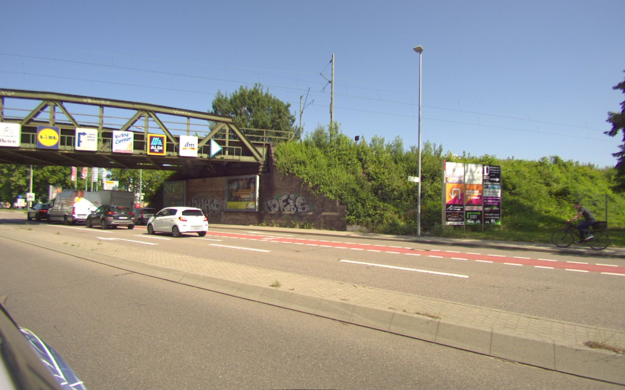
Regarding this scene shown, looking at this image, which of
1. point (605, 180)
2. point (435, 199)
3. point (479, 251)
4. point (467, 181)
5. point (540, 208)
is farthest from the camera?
point (605, 180)

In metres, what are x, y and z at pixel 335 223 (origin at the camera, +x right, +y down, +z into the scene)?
(1.82, 1.87, 21.12)

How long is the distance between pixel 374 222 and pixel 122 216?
1602cm

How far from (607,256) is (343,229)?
12.5 metres

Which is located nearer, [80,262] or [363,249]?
[80,262]

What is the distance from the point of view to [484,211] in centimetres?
1855

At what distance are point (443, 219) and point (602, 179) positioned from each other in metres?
25.8

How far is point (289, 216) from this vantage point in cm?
2345

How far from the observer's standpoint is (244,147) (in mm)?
26515

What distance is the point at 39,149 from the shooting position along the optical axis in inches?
848

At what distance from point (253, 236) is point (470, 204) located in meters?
12.2

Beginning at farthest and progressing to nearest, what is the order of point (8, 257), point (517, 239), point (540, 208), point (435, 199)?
1. point (540, 208)
2. point (435, 199)
3. point (517, 239)
4. point (8, 257)

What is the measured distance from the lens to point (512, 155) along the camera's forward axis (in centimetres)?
3307

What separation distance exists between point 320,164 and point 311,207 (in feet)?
11.2

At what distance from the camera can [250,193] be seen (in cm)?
2582

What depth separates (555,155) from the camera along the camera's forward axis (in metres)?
34.2

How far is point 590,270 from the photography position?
803cm

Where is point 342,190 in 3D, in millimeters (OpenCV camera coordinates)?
(2369, -240, 22025)

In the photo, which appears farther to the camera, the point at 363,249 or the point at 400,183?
the point at 400,183

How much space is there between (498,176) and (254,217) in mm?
16950

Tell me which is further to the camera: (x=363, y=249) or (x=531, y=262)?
(x=363, y=249)

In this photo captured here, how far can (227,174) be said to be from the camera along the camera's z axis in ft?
101

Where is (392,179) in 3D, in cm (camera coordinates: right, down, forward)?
(654, -111, 2514)
